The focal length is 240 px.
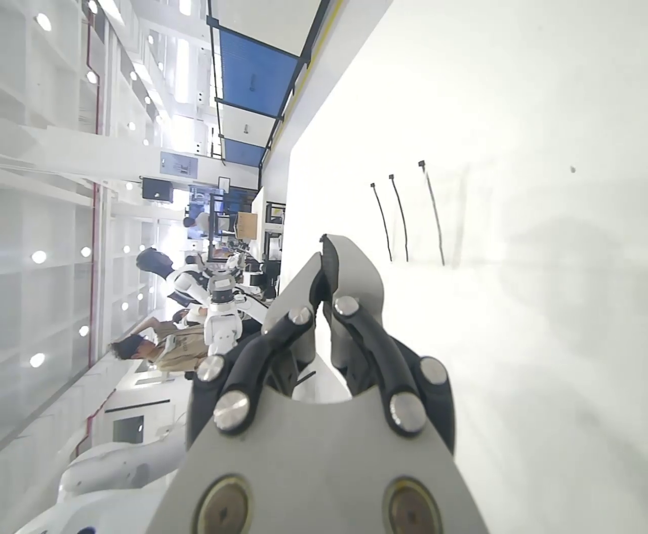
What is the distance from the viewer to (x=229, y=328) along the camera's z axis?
643 millimetres

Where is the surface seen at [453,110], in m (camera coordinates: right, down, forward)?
(0.122, -0.140, 0.222)

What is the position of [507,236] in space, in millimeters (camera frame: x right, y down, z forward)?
(138, -14, 176)

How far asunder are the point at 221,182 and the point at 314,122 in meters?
5.142

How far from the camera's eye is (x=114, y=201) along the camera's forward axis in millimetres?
4342

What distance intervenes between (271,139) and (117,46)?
285.7 cm

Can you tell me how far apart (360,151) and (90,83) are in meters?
5.651

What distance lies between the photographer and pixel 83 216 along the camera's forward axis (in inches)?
150.27

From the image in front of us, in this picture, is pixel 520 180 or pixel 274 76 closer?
pixel 520 180

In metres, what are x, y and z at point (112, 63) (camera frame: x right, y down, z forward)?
(-3.589, -3.180, 3.708)

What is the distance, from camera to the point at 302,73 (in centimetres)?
281.7

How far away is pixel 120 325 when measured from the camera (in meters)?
4.796

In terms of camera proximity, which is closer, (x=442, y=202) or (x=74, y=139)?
(x=442, y=202)

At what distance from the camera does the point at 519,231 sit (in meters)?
0.169

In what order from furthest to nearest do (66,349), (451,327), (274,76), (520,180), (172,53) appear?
(172,53), (66,349), (274,76), (451,327), (520,180)

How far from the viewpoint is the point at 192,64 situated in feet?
13.672

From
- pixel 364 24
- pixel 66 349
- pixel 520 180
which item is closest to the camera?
pixel 520 180

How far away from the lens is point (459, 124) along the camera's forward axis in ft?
0.709

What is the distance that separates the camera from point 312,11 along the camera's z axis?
7.138 feet

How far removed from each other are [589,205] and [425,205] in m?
0.127

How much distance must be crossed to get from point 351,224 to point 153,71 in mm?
6110

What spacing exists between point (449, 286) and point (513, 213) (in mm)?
80

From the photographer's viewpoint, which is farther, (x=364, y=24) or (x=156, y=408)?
(x=156, y=408)
